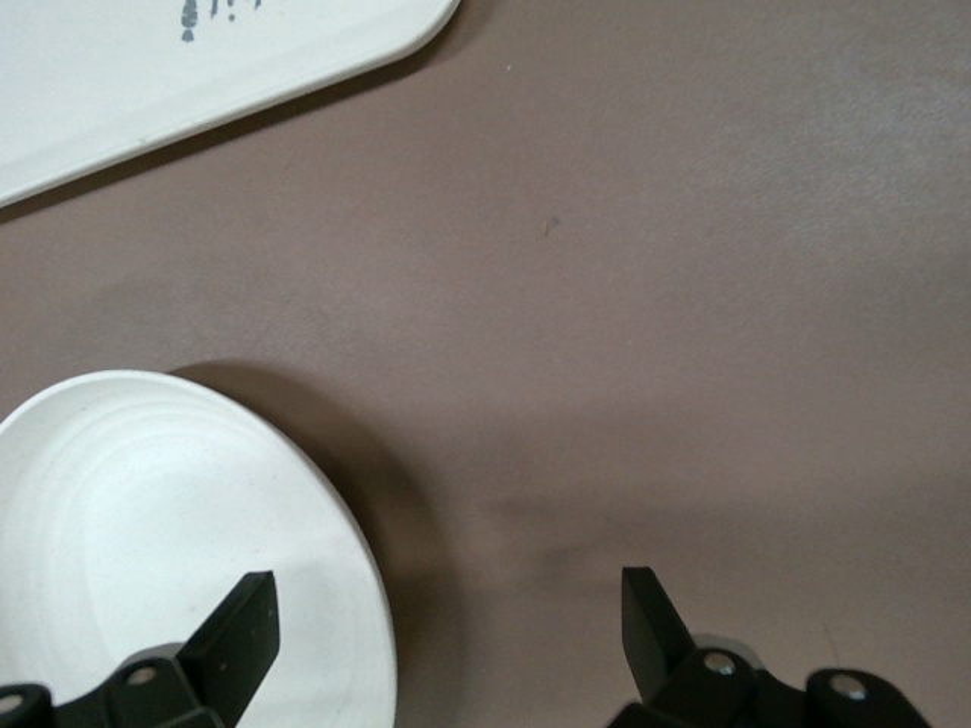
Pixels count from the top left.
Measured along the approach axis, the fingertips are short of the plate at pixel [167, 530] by 0.065 meters.
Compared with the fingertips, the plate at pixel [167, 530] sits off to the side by 0.115 meters left.
